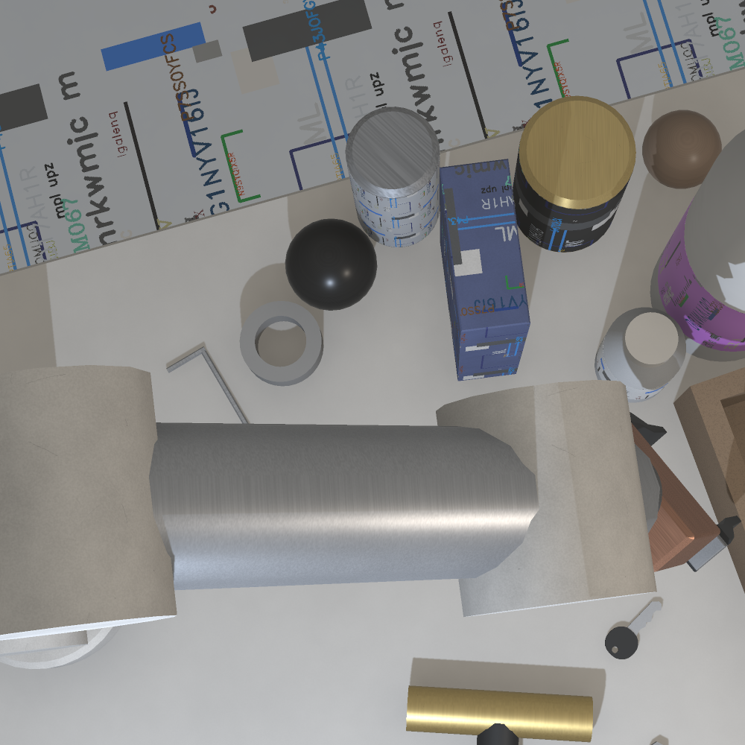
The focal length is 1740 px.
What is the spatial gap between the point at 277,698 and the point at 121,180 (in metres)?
0.838

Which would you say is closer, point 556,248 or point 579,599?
point 579,599

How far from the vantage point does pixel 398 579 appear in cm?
71.5

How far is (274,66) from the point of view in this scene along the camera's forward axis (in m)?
1.785

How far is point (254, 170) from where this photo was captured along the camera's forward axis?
5.807 feet

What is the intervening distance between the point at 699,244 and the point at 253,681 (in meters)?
0.389

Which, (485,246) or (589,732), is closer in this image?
(485,246)

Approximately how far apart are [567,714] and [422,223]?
30.6cm

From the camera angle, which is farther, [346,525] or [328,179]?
[328,179]

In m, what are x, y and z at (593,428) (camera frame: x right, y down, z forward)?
(0.093, 0.024, 0.730)

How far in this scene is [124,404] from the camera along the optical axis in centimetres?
63.0

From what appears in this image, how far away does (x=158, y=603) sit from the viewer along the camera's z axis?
2.048 ft

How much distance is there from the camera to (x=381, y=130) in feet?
3.193

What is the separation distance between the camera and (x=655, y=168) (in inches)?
42.00

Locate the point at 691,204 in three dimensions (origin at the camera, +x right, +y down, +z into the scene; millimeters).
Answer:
(170, -89, 924)

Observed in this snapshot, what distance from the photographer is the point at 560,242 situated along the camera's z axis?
1.064 meters

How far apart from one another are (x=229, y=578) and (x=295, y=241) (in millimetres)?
425

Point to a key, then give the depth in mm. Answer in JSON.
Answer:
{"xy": [629, 633], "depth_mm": 1055}
